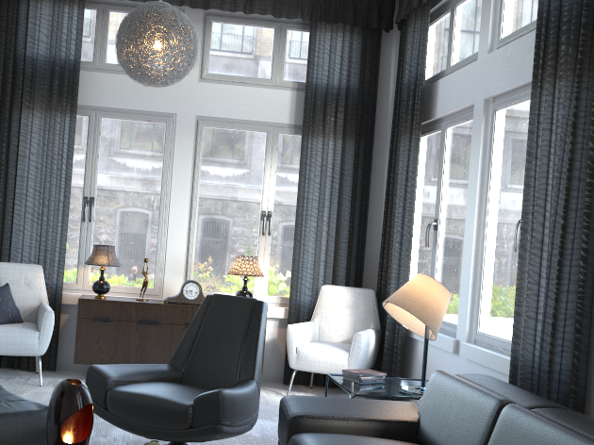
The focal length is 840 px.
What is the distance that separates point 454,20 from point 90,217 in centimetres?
306

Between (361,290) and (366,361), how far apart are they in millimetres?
633

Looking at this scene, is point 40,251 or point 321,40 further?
point 321,40

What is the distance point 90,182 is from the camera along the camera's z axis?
6.49 m

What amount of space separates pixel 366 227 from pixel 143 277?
1.83 meters

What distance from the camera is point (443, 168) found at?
19.3ft

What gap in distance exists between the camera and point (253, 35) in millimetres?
6759

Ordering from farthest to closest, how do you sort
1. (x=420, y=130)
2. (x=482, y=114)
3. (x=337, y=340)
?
(x=337, y=340)
(x=420, y=130)
(x=482, y=114)

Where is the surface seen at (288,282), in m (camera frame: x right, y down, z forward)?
(-0.07, 0.49, 6.79)

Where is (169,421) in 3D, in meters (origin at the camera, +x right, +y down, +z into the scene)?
(-0.59, 0.92, 3.79)

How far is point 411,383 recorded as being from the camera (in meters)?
4.64

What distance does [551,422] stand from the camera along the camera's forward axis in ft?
8.80

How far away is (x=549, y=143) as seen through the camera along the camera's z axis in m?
4.07

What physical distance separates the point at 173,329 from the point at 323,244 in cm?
143

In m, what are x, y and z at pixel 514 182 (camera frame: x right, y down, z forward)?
(1.21, -0.22, 4.80)

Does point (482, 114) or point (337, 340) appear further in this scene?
point (337, 340)

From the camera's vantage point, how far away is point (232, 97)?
6703 mm

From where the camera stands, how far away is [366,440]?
3.34 meters

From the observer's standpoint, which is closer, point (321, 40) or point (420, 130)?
point (420, 130)

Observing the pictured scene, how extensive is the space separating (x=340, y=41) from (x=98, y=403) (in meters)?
3.84

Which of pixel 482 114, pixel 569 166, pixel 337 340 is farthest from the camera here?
pixel 337 340

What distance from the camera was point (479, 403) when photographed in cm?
316

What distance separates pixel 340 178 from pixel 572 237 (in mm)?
3077
